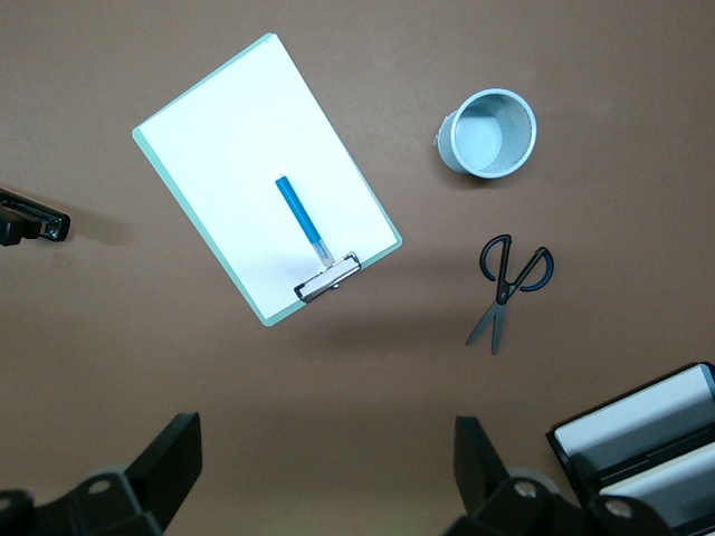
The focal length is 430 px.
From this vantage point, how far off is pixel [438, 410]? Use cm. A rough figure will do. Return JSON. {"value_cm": 61}
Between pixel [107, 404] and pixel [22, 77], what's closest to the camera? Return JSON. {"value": "pixel [22, 77]"}
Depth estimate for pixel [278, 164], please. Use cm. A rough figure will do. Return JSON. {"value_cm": 55}
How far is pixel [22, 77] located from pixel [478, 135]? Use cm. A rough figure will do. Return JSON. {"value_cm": 58}
